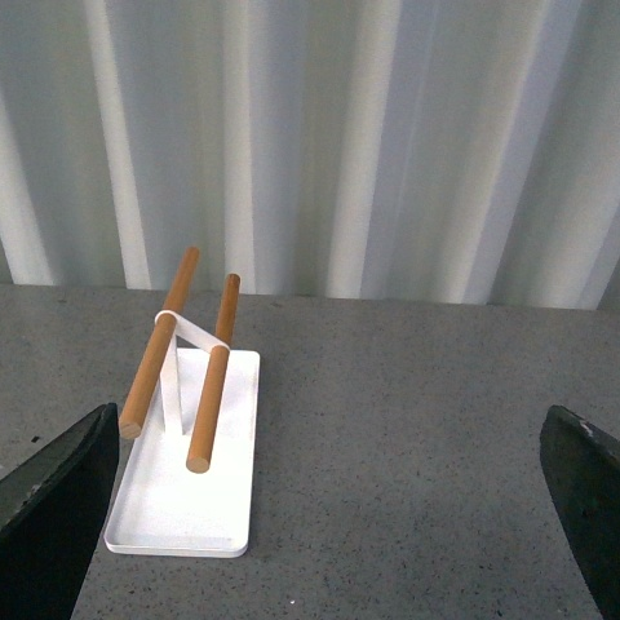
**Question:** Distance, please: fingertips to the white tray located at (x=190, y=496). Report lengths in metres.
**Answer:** 0.357 m

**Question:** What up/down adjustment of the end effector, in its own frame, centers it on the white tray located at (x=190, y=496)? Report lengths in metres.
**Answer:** 0.272 m down

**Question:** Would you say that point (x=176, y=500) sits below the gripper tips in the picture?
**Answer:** yes

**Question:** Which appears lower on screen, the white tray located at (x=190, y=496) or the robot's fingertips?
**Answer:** the white tray located at (x=190, y=496)

